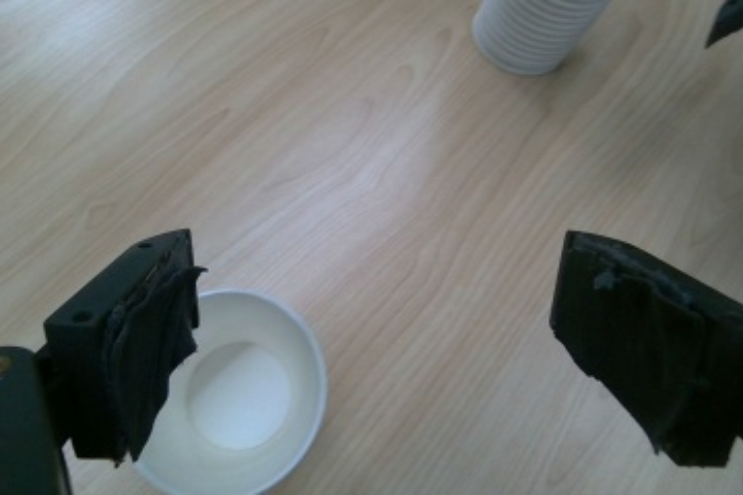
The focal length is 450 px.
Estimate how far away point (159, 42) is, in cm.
30.2
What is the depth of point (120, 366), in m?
0.065
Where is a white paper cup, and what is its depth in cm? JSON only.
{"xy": [529, 31], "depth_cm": 29.5}
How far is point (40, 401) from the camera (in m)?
0.055
